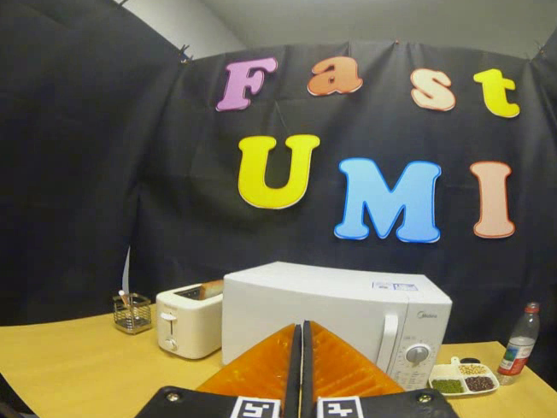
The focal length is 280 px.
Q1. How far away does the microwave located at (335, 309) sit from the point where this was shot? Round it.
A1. around 40 centimeters

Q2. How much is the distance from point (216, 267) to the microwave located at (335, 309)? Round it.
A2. around 65 centimeters

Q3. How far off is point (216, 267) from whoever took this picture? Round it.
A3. around 97 centimeters

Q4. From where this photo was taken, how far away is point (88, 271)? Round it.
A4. around 88 centimeters

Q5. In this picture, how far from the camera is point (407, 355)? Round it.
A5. around 35 centimeters

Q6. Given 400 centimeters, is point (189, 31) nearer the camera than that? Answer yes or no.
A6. yes

